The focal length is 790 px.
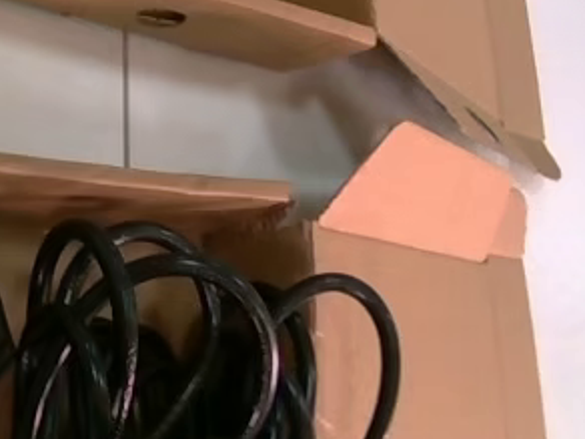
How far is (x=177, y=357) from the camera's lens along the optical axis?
28.3 cm

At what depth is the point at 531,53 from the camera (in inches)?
19.83

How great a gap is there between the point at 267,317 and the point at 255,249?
2.13 inches

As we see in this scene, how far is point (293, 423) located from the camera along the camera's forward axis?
0.249 m

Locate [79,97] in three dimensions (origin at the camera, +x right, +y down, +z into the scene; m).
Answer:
(-0.078, -0.045, 0.279)

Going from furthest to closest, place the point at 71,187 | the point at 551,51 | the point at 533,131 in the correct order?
the point at 551,51 > the point at 533,131 > the point at 71,187

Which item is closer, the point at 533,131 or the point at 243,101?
the point at 243,101

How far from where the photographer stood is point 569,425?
0.463 meters

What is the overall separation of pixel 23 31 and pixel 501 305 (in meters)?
0.273

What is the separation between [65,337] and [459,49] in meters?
0.296

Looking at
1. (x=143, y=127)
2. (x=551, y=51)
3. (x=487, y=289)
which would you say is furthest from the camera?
(x=551, y=51)

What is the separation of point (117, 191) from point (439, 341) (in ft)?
0.600

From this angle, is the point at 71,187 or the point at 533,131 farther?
the point at 533,131

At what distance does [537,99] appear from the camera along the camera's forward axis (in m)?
0.498

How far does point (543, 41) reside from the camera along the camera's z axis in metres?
0.527

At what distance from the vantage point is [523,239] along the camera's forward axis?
44.3 centimetres

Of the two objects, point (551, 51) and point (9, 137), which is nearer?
point (9, 137)

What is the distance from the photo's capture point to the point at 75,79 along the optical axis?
0.278 m

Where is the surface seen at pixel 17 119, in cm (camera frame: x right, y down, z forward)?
(-9.5, -3.5, 26.0)

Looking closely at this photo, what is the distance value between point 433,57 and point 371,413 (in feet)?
0.605

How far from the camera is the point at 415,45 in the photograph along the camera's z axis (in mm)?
373

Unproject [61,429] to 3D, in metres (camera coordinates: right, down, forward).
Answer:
(-0.066, 0.060, 0.219)

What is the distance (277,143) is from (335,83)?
52 millimetres
